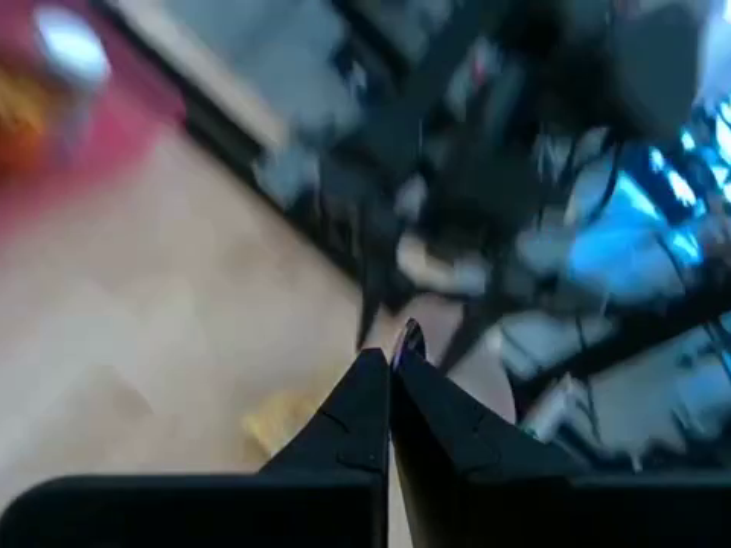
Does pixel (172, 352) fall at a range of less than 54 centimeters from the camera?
yes

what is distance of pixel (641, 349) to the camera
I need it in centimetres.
55.8 centimeters

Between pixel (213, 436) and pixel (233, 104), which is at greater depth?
pixel (233, 104)

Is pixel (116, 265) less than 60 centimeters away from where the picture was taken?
yes

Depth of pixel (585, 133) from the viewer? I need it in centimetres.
27.2 centimeters

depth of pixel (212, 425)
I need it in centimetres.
37.7 centimeters

